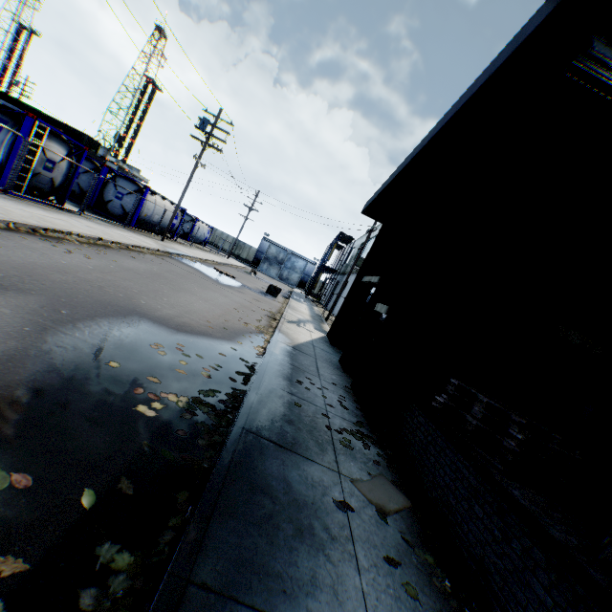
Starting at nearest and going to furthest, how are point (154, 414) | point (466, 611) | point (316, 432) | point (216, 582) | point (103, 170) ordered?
point (216, 582) → point (466, 611) → point (154, 414) → point (316, 432) → point (103, 170)

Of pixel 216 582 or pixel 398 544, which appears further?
pixel 398 544

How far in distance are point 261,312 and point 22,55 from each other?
10132 cm

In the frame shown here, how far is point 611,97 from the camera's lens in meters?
3.55

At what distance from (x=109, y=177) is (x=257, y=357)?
21021 millimetres

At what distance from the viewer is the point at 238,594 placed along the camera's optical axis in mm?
1975

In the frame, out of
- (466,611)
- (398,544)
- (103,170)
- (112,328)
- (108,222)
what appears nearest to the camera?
(466,611)

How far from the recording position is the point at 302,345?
10.3m

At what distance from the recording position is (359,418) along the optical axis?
243 inches

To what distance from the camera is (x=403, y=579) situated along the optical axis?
8.98 feet

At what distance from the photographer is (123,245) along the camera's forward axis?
1330 centimetres

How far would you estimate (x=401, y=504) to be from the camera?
3883 millimetres

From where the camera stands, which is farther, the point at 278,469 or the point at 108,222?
the point at 108,222

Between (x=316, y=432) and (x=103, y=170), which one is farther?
(x=103, y=170)

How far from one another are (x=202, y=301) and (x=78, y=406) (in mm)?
7494

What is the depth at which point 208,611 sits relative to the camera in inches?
71.2

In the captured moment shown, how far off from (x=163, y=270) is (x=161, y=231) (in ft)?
49.0

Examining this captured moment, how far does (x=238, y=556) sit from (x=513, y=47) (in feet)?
19.7

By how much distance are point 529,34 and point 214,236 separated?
195 feet

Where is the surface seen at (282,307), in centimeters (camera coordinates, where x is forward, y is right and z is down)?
(1966, -150, 9)

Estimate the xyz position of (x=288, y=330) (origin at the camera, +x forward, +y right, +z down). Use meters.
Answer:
(11.78, -0.68, 0.94)

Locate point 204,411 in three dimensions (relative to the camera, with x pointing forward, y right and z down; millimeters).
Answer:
(4145, -1379, 1431)

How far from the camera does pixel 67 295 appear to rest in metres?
5.66
